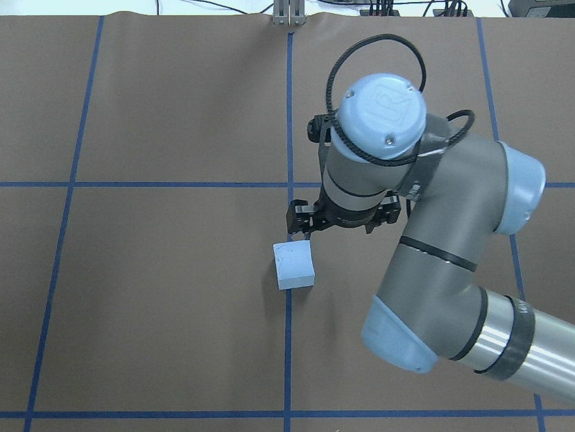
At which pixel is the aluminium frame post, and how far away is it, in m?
(288, 10), 0.989 m
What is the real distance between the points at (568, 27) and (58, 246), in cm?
111.6
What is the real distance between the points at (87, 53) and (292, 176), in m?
0.507
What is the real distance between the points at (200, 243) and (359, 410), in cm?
38.9
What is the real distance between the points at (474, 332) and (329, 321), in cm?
39.9
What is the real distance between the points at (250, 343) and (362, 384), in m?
0.192
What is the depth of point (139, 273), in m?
0.833
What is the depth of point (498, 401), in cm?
76.8
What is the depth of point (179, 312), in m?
0.814
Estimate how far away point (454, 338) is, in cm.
43.3
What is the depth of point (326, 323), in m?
0.808
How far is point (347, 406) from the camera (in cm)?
76.4
